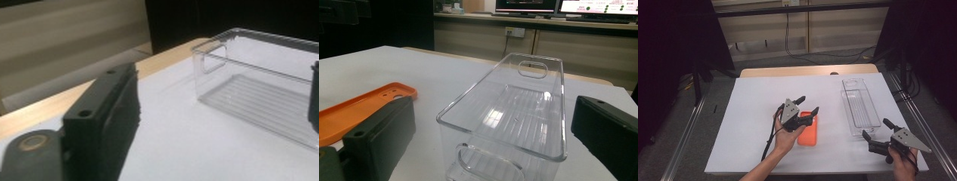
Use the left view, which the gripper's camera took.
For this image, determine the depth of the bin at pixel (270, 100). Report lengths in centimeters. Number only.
29.5
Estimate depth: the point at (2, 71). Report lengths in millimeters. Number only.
1386
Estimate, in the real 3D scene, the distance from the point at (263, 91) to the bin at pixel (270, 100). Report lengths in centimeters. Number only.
1.3
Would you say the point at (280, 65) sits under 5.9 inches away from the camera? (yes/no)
no
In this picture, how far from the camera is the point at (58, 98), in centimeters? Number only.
47.8
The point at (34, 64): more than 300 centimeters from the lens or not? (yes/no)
no
